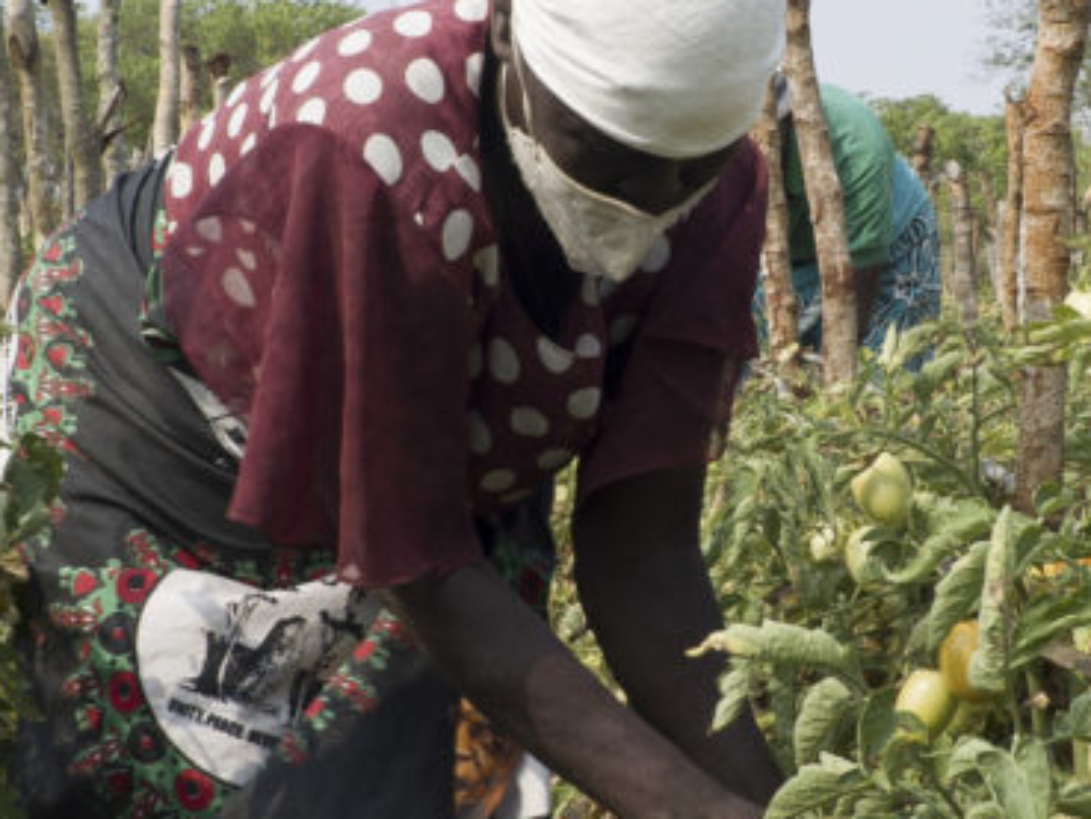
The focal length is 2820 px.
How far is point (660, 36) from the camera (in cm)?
225.5
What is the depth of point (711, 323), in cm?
262.8
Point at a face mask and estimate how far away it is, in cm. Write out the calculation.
Position in the image: (589, 214)
Edges: (507, 149), (651, 252)
Size in the image = √((651 − 507)² + (252 − 149)²) = 177 px
Actual size ≈ 15.3 cm
Distance from the camera = focal length × actual size / size in the image = 2820 × 15.3 / 177 = 243.8 cm
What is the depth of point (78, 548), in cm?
258.2
